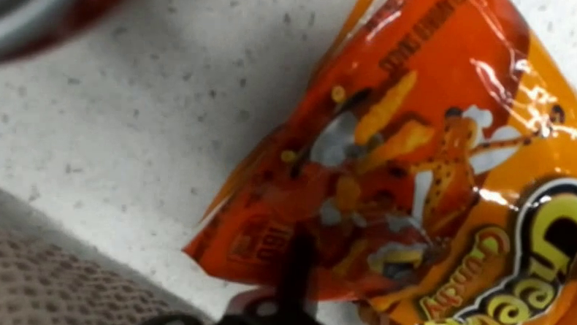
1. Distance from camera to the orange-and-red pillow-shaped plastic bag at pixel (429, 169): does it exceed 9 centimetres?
yes
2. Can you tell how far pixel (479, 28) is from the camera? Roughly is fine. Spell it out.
twelve centimetres
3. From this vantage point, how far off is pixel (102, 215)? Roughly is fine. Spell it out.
eighteen centimetres
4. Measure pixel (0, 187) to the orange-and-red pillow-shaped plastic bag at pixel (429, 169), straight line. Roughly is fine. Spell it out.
fourteen centimetres
